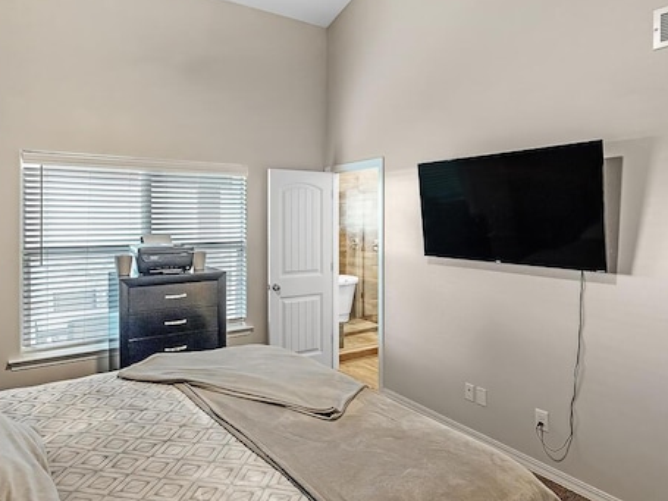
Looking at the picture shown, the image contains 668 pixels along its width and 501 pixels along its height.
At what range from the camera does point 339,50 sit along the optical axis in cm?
425

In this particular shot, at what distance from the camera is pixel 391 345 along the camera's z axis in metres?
3.92

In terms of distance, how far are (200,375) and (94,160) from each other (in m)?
1.91

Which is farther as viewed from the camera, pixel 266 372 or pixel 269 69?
pixel 269 69

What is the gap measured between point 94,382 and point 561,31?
3114 millimetres

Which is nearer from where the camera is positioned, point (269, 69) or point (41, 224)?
point (41, 224)

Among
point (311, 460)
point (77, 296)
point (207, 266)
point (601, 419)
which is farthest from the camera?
point (207, 266)

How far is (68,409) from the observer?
1799 millimetres

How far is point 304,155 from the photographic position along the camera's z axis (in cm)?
430

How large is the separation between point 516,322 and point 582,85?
141cm

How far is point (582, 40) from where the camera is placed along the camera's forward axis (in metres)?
2.61

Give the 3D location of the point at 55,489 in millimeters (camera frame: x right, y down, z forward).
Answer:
(-744, 636, 1180)

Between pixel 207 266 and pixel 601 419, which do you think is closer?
pixel 601 419

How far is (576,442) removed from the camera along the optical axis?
2.75 m

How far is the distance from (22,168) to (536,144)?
10.8ft

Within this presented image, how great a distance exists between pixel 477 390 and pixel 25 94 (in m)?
3.63

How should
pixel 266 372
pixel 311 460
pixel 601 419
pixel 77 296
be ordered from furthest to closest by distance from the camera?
1. pixel 77 296
2. pixel 601 419
3. pixel 266 372
4. pixel 311 460

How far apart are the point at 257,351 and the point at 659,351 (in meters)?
1.98

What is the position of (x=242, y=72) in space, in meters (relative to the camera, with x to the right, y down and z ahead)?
(-0.80, -1.54, 3.85)

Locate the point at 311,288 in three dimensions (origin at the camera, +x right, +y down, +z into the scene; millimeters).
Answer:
(-220, 347, 4281)

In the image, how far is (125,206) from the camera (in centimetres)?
335

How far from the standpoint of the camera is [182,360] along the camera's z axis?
2409mm

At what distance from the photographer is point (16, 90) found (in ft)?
9.19
